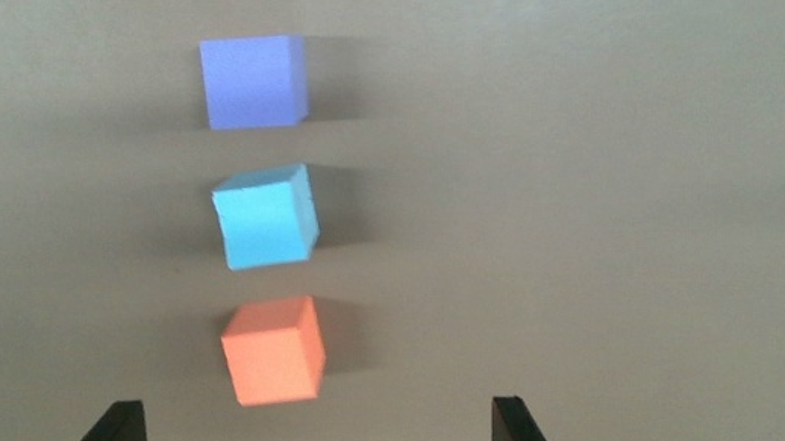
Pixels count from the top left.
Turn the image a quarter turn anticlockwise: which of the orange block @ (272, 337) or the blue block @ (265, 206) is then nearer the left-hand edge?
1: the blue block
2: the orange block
1
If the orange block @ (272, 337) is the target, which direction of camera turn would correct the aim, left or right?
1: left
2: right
1
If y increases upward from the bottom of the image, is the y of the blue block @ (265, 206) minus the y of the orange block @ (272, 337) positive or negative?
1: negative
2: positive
2
